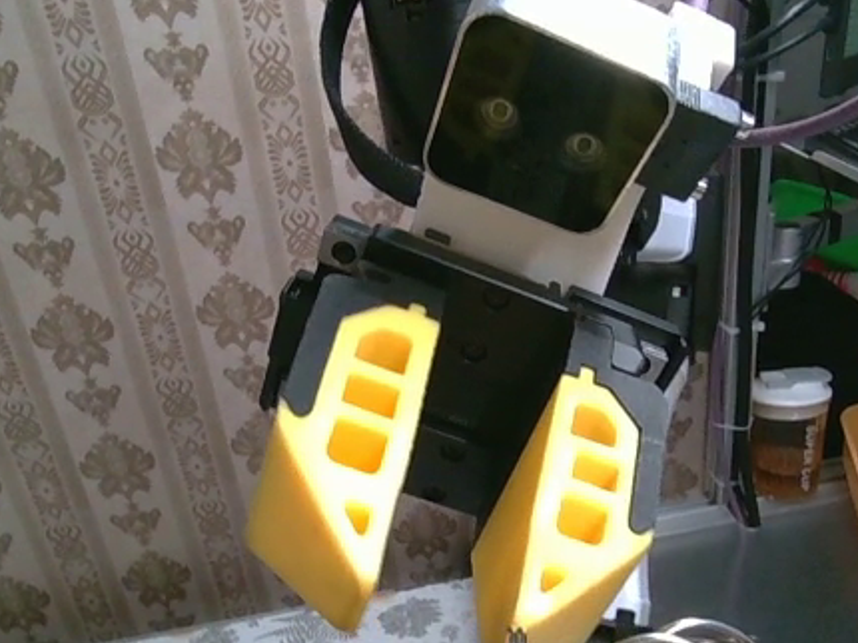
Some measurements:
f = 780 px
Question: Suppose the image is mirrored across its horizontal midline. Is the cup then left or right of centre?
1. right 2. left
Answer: 1

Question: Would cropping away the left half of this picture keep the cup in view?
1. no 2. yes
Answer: 2

